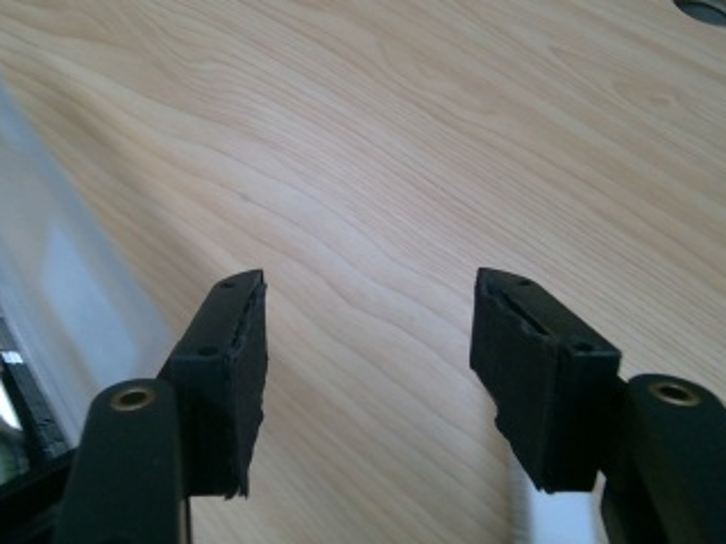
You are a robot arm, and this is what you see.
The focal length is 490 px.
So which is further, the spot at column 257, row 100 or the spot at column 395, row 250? the spot at column 257, row 100
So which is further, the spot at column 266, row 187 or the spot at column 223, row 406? the spot at column 266, row 187
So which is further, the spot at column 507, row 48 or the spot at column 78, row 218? the spot at column 507, row 48
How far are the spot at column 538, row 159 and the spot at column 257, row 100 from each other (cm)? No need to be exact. about 14 cm
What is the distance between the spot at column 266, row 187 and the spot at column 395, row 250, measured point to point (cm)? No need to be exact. about 7 cm
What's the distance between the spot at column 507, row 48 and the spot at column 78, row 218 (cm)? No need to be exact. about 24 cm
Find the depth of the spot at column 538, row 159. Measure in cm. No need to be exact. about 24 cm
